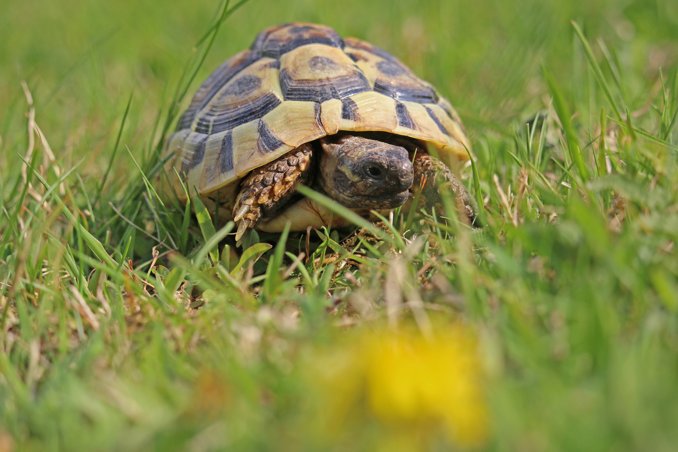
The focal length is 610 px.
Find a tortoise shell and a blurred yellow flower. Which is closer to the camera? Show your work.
Tortoise shell: pixel (300, 106), depth ~ 22.7 cm
Blurred yellow flower: pixel (428, 381), depth ~ 12.2 cm
Depths: 12.2 < 22.7
Closer: blurred yellow flower
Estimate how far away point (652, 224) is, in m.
0.15
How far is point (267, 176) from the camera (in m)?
0.22
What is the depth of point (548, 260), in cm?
15.8
